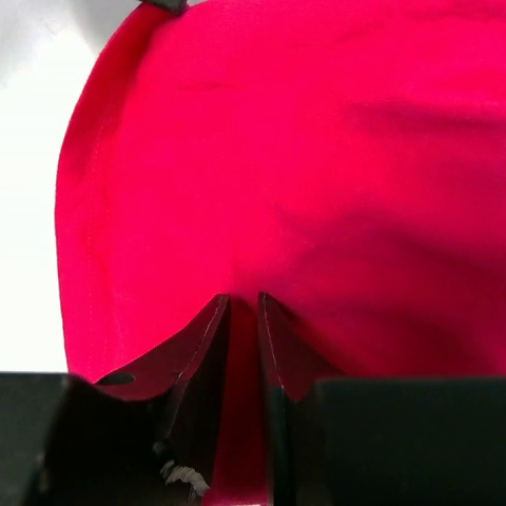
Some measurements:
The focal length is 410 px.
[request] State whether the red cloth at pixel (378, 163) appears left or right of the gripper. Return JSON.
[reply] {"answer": "right"}
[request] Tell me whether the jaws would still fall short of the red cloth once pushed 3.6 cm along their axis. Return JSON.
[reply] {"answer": false}
